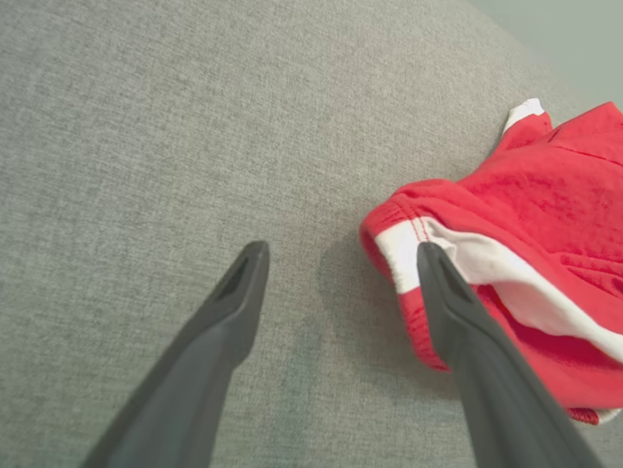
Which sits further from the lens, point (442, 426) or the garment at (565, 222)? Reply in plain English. The garment at (565, 222) is further away.
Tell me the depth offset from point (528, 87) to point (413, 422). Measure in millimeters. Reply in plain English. Depth difference is -161 millimeters.
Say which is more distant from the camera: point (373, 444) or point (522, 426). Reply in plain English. Point (373, 444) is deeper.
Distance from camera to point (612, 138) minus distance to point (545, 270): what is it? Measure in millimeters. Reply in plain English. Point (612, 138) is farther by 50 millimeters.
